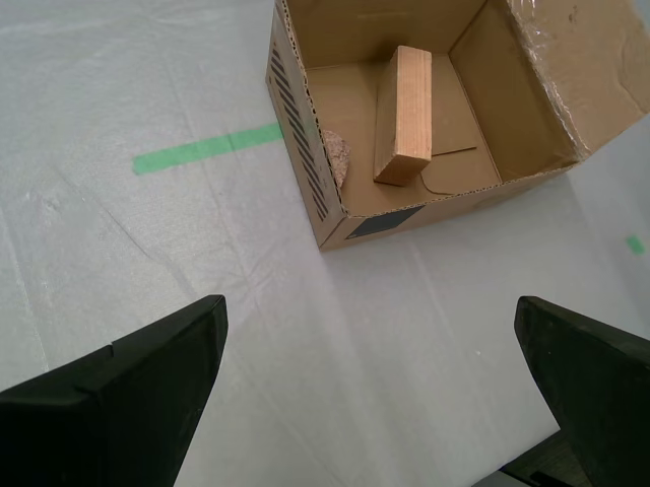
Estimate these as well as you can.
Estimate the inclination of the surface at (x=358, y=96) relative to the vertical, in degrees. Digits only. 90
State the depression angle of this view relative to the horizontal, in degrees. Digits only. 71
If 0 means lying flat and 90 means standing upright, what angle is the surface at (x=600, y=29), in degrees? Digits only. 53
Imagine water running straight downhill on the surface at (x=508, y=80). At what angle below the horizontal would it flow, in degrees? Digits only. 87
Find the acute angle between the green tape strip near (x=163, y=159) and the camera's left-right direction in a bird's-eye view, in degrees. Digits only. 22
